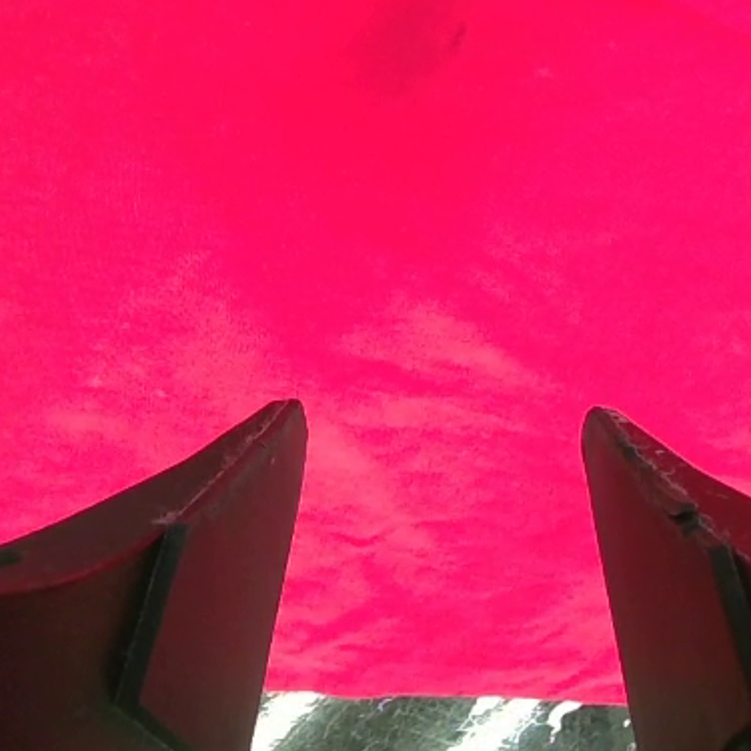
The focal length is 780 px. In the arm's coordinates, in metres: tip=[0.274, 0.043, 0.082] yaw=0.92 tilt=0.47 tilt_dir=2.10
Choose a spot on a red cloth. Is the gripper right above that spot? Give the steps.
Red cloth: pixel (457, 143)
Going straight down, the gripper lands at: (397, 283)
Gap right in the picture ≈ 0.016 m
Gap up in the picture ≈ 0.037 m
Picture right, in the arm's axes = (cos(yaw), sin(yaw)) = (cos(0.92), sin(0.92)) = (0.606, 0.796)
Picture up, in the arm's axes = (-sin(yaw), cos(yaw)) = (-0.796, 0.606)
Move = gap right × picture right + gap up × picture up = 0.016 × (0.606, 0.796) + 0.037 × (-0.796, 0.606) = (-0.020, 0.035) m
New position = tip + move = (0.274, 0.043) + (-0.020, 0.035) = (0.254, 0.078) m
Distance to move = √((-0.020)² + 0.035²) = 0.040 m
Lined up (within 0.02 m)? 0.040 ≥ 0.02, so no
